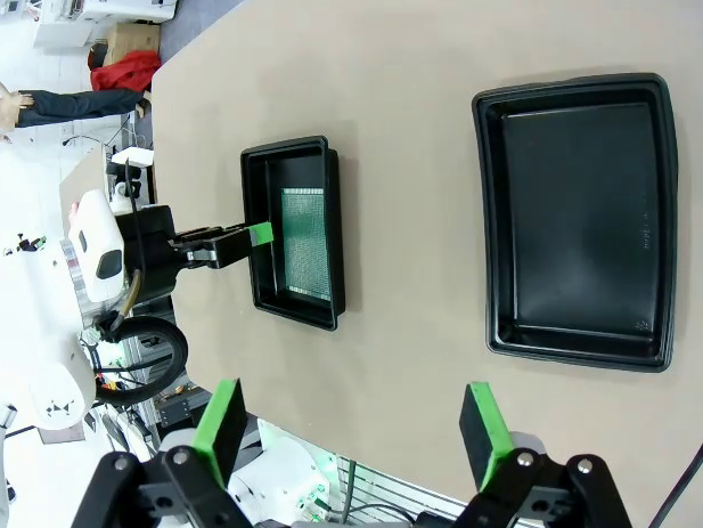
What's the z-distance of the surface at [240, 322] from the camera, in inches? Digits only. 22.2
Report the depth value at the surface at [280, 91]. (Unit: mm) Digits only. 433
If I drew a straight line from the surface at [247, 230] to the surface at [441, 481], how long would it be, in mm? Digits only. 330
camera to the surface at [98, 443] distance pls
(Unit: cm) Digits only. 237.7
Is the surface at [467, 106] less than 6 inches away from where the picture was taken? no
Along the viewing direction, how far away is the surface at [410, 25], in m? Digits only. 0.315
